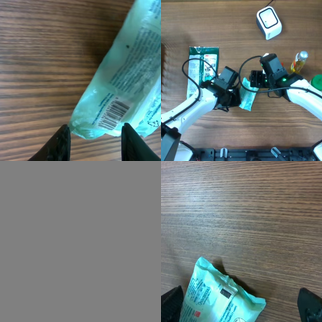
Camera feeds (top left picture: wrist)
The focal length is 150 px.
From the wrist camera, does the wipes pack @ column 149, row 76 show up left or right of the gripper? right
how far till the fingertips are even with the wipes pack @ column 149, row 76 around 17 mm
